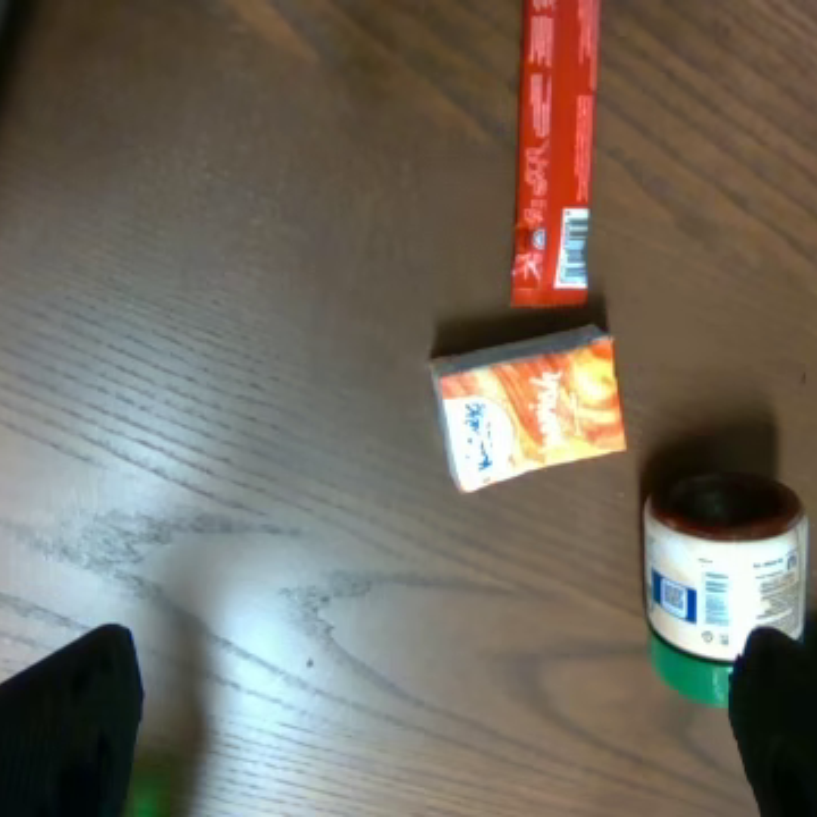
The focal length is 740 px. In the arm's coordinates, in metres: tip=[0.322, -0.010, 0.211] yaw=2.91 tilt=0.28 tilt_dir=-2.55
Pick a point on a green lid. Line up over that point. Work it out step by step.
Green lid: at (700, 677)
Going straight down, the gripper lands at: (324, 357)
Offset right in the picture ≈ 0.156 m
Offset up in the picture ≈ -0.134 m
Picture right, in the arm's axes = (cos(yaw), sin(yaw)) = (cos(2.91), sin(2.91)) = (-0.973, 0.230)
Picture up, in the arm's axes = (-sin(yaw), cos(yaw)) = (-0.230, -0.973)
Move = offset right × picture right + offset up × picture up = 0.156 × (-0.973, 0.230) + (-0.134) × (-0.230, -0.973) = (-0.121, 0.166) m
Target = tip + move = (0.322, -0.010) + (-0.121, 0.166) = (0.201, 0.156) m
Length of the move = √((-0.121)² + 0.166²) = 0.205 m
Lined up before the move (within 0.02 m)? 0.205 ≥ 0.02, so no
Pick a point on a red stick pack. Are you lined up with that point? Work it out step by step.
Red stick pack: at (538, 262)
Going straight down, the gripper lands at: (324, 357)
Offset right in the picture ≈ 0.087 m
Offset up in the picture ≈ 0.040 m
Picture right, in the arm's axes = (cos(yaw), sin(yaw)) = (cos(2.91), sin(2.91)) = (-0.973, 0.230)
Picture up, in the arm's axes = (-sin(yaw), cos(yaw)) = (-0.230, -0.973)
Move = offset right × picture right + offset up × picture up = 0.087 × (-0.973, 0.230) + 0.040 × (-0.230, -0.973) = (-0.094, -0.019) m
Target = tip + move = (0.322, -0.010) + (-0.094, -0.019) = (0.228, -0.029) m
Length of the move = √((-0.094)² + (-0.019)²) = 0.096 m
Lined up (within 0.02 m)? 0.096 ≥ 0.02, so no
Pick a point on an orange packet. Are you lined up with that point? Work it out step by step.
Orange packet: at (527, 396)
Going straight down, the gripper lands at: (324, 357)
Offset right in the picture ≈ 0.077 m
Offset up in the picture ≈ -0.010 m
Picture right, in the arm's axes = (cos(yaw), sin(yaw)) = (cos(2.91), sin(2.91)) = (-0.973, 0.230)
Picture up, in the arm's axes = (-sin(yaw), cos(yaw)) = (-0.230, -0.973)
Move = offset right × picture right + offset up × picture up = 0.077 × (-0.973, 0.230) + (-0.010) × (-0.230, -0.973) = (-0.073, 0.027) m
Target = tip + move = (0.322, -0.010) + (-0.073, 0.027) = (0.249, 0.017) m
Length of the move = √((-0.073)² + 0.027²) = 0.078 m
Lined up (within 0.02 m)? 0.078 ≥ 0.02, so no
